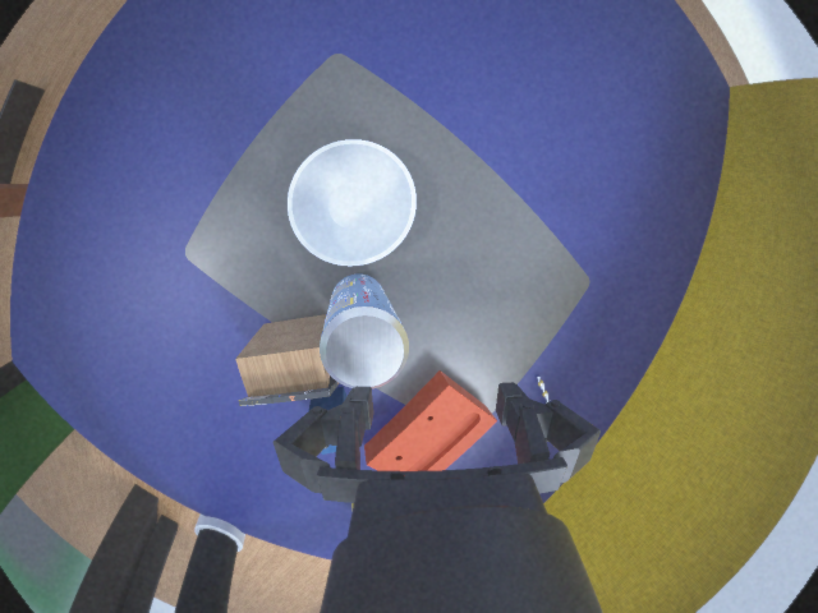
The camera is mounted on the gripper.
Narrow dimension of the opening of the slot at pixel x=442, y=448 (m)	0.022 m
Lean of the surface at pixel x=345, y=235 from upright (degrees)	53°
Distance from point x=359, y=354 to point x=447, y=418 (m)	0.185 m
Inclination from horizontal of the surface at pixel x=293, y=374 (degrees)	0°
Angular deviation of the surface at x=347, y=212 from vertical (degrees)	90°
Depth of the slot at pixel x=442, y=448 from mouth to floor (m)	0.008 m
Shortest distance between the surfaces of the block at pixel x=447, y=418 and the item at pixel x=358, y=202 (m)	0.146 m
